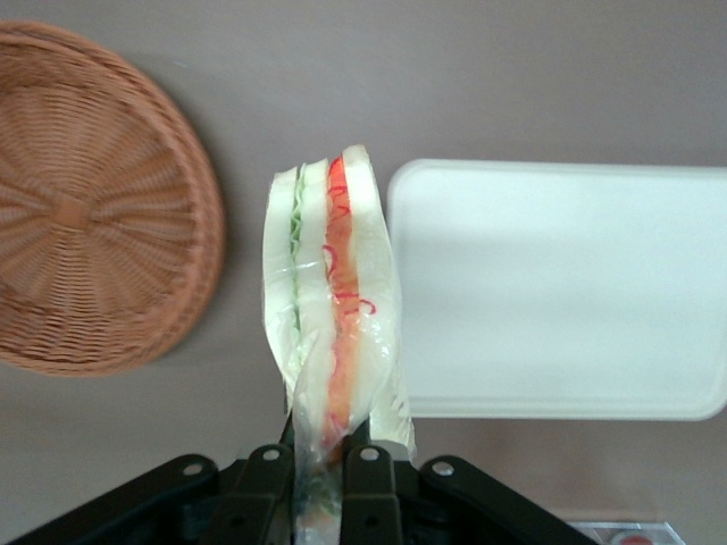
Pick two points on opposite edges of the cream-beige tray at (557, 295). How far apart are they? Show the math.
Real size ≈ 27.3 cm
Edges: (555, 418), (559, 163)
Size in pixels = √((559 − 555)² + (418 − 163)²) = 255 px
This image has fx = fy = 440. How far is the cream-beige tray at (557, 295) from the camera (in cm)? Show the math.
Depth = focal length × real size / size in pixels = 440 × 27.3 / 255 = 47.1 cm
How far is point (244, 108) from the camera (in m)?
0.39
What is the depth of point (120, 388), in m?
0.47
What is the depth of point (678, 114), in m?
0.40
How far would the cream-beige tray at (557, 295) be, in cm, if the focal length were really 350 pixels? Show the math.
Depth = focal length × real size / size in pixels = 350 × 27.3 / 255 = 37.5 cm
